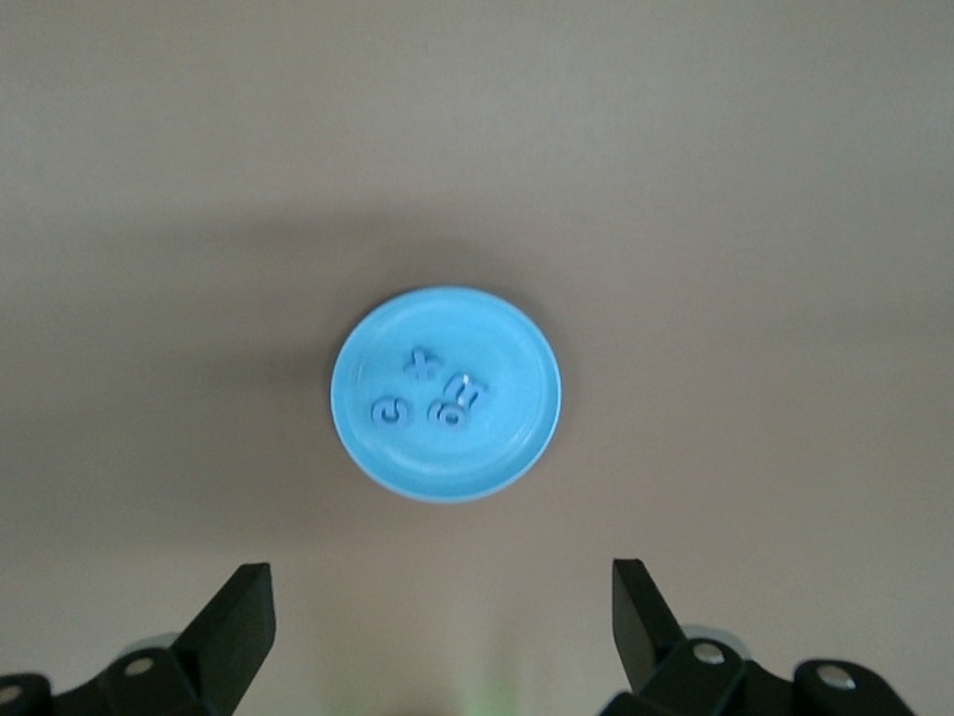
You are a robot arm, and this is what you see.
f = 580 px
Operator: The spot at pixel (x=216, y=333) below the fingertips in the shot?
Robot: No.
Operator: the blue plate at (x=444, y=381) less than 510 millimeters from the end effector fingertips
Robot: Yes.
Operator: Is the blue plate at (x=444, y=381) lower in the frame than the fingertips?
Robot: No.
